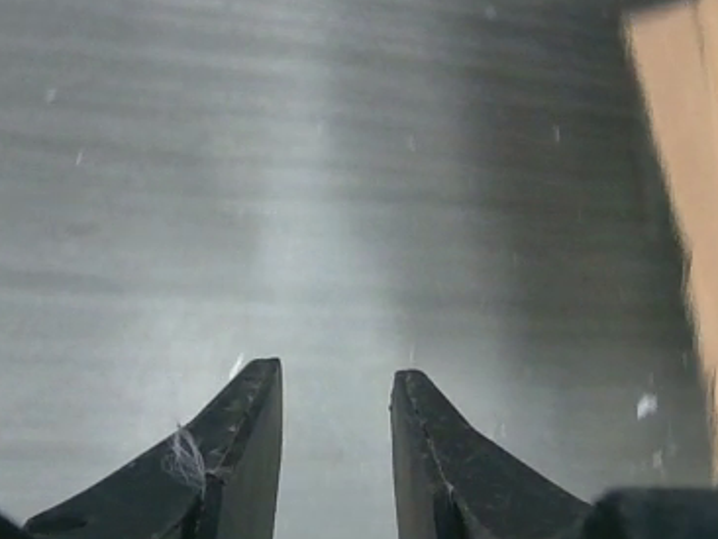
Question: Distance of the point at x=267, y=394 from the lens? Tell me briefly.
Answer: 127 mm.

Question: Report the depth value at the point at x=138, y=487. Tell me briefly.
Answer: Close to 86 mm.

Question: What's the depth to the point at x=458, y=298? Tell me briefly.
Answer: Depth: 309 mm.

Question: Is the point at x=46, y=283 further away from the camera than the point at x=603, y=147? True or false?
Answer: False

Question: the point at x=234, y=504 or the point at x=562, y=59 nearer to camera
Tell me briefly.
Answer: Looks like the point at x=234, y=504.

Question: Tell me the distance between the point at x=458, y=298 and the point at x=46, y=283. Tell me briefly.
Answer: 155 mm or so.

